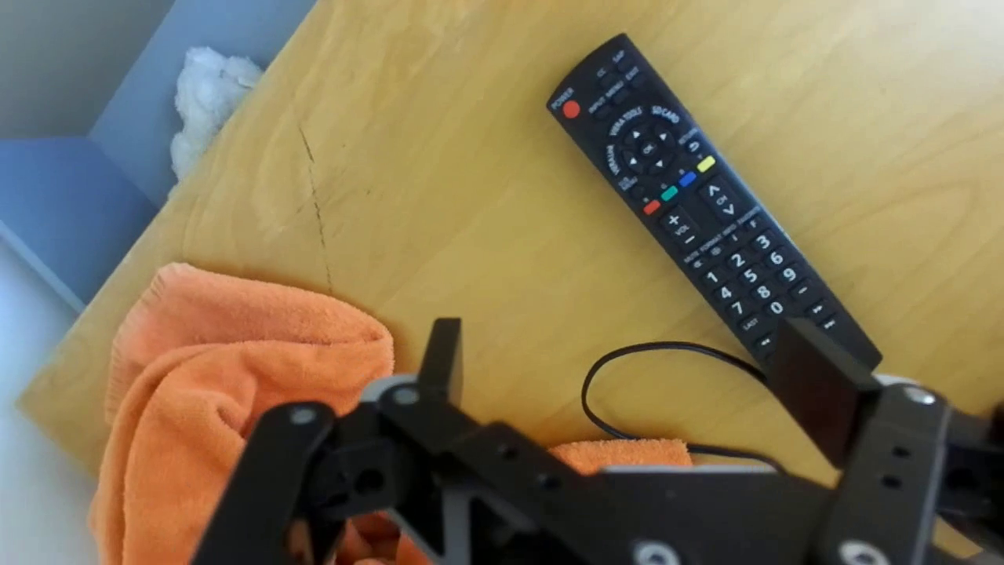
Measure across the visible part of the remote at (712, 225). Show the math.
Physical size ~ 4.8 cm
Edge pixels: (673, 258), (752, 193)
Size in the image = sqrt((752 - 673)**2 + (258 - 193)**2) = 102 px
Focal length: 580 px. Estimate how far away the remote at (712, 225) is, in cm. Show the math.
Depth = focal length * physical size / size in the image = 580 * 4.8 / 102 = 27.3 cm
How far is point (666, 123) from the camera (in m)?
0.27
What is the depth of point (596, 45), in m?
0.29
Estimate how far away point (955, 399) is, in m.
0.31
